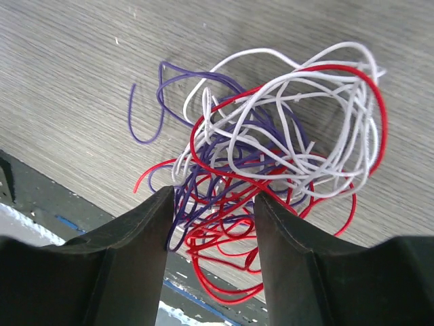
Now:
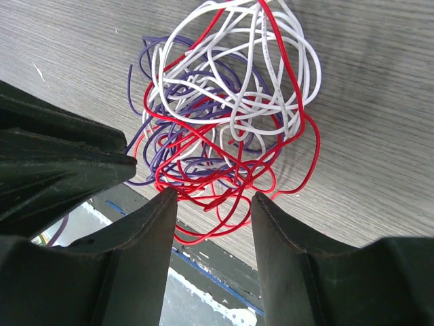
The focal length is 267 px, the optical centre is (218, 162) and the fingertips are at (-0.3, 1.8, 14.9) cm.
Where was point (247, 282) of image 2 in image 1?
[227, 299]
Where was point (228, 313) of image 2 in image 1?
[199, 325]
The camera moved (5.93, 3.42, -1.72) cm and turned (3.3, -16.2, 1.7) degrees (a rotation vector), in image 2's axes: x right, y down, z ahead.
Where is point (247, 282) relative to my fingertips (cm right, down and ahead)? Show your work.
Match in image 1: (227, 299)
Lens distortion: small
Corrected for the turn = (227, 299) rotated by (-3.3, 16.2, -1.7) degrees = (312, 326)
Parallax in x = 312 − 247 = 65 px
Pixels from centre = 312 − 218 = 94 px
Depth = (focal length × move right − pixels from centre × move ahead) ÷ parallax = (267 × 5.93 − 94 × (-1.72)) ÷ 65 = (1583.31 − (-161.68)) ÷ 65 = 1744.99 ÷ 65 = 26.8 cm
Right of the camera = (x − centre x) × depth ÷ focal length = (247 − 218) × 26.8 ÷ 267 = 2.9 cm
Down from the camera = (y − centre y) × depth ÷ focal length = (282 − 162) × 26.8 ÷ 267 = 12.0 cm
From the fingertips = (right, down, depth) − fingertips = (2.9, 12.0, 26.8) − (-0.3, 1.8, 14.9) = (3.2, 10.2, 11.9) cm
Is that point where the fingertips would close? no
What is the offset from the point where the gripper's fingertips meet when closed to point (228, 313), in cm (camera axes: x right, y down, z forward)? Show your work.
Match in image 1: (199, 325)
Lens distortion: small
Corrected for the turn = (199, 325) rotated by (-3.3, 16.2, -1.7) degrees = (282, 350)
Parallax in x = 282 − 228 = 54 px
Pixels from centre = 282 − 218 = 64 px
Depth = (focal length × move right − pixels from centre × move ahead) ÷ parallax = (267 × 5.93 − 64 × (-1.72)) ÷ 54 = (1583.31 − (-110.08)) ÷ 54 = 1693.39 ÷ 54 = 31.4 cm
Right of the camera ≈ 1.3 cm
Down from the camera ≈ 18.0 cm
From the fingertips = (right, down, depth) − fingertips = (1.3, 18.0, 31.4) − (-0.3, 1.8, 14.9) = (1.6, 16.2, 16.5) cm
Is that point where the fingertips would close? no
